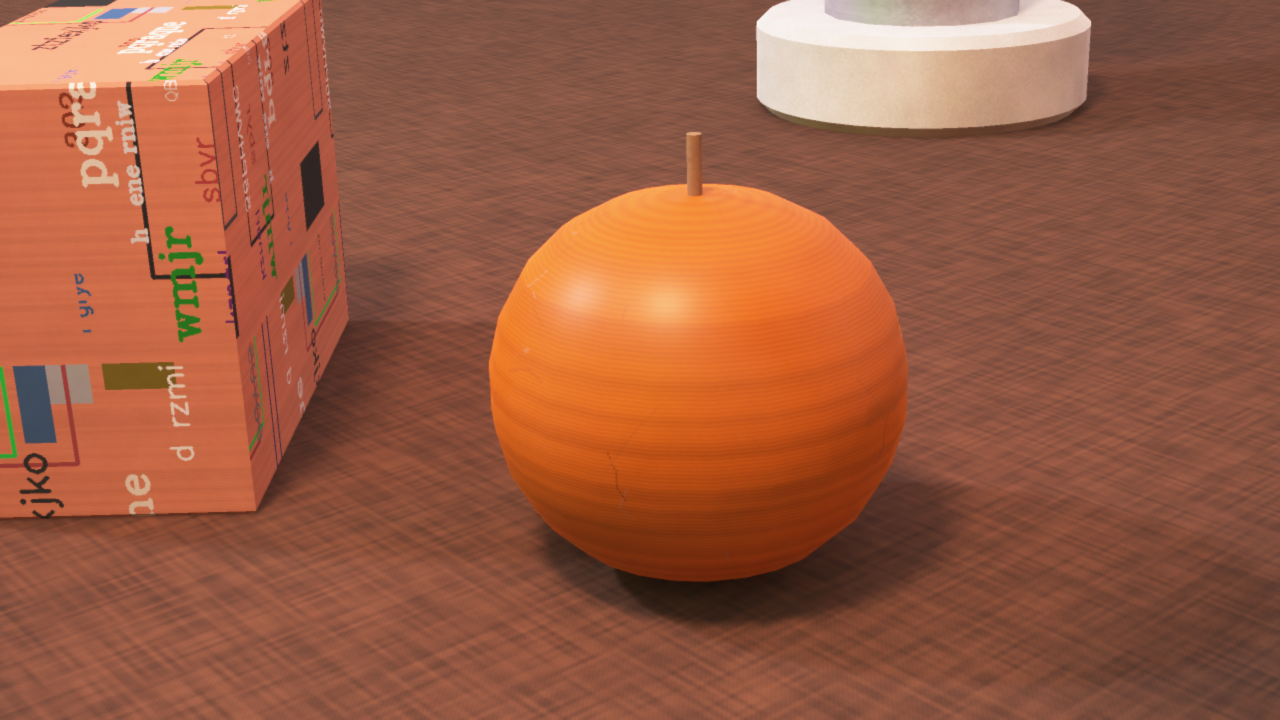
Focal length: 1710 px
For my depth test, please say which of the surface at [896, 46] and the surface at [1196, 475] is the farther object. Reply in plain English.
Between the surface at [1196, 475] and the surface at [896, 46], the one that lies farther from the camera is the surface at [896, 46].
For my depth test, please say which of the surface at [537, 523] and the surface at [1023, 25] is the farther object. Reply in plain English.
Between the surface at [1023, 25] and the surface at [537, 523], the one that lies farther from the camera is the surface at [1023, 25].
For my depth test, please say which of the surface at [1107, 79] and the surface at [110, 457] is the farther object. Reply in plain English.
Between the surface at [110, 457] and the surface at [1107, 79], the one that lies farther from the camera is the surface at [1107, 79].
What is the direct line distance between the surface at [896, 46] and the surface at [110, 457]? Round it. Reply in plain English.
Going straight from the surface at [896, 46] to the surface at [110, 457] covers 14in.
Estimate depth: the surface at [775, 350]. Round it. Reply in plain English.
The range from the camera to the surface at [775, 350] is 10in.
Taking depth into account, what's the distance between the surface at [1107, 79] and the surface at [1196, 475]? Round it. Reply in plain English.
The distance of the surface at [1107, 79] from the surface at [1196, 475] is about 15in.
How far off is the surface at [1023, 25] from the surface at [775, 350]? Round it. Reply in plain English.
From the surface at [775, 350] to the surface at [1023, 25] it is 15in.
